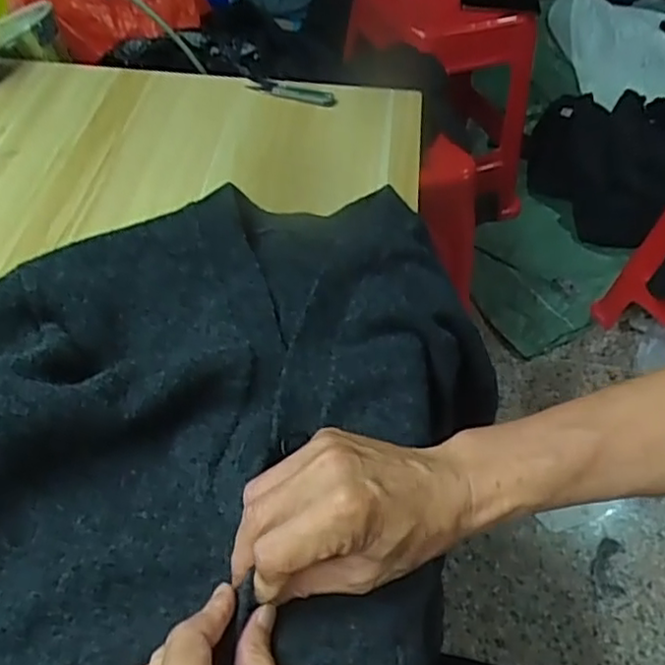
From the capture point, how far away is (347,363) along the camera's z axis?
472 mm

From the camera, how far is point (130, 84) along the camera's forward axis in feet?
2.425

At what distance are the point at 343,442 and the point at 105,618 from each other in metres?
0.163

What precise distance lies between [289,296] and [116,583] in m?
0.245

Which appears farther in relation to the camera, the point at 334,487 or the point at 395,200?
the point at 395,200

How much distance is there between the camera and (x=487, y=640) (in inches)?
41.21

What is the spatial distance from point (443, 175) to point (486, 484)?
72.9 centimetres

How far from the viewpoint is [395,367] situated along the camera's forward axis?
47.7 cm

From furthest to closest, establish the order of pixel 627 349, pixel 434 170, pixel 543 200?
pixel 543 200, pixel 627 349, pixel 434 170

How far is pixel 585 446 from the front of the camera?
1.208ft

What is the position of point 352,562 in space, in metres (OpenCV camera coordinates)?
(0.011, 0.121, 0.353)

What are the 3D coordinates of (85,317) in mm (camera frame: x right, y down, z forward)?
(-178, -11, 482)

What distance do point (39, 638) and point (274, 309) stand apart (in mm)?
267

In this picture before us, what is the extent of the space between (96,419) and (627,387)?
0.314 m

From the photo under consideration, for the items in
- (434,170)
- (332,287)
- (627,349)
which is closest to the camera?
(332,287)

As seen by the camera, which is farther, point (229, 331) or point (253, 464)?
point (229, 331)

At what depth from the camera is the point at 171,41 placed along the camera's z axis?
852mm

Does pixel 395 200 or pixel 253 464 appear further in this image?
pixel 395 200

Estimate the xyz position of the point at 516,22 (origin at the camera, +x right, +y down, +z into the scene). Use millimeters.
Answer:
(374, -630, 1358)

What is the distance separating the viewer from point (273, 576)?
0.338 meters

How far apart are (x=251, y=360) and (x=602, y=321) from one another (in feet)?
3.945

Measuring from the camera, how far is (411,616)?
374 mm

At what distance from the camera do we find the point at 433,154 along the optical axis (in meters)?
0.988
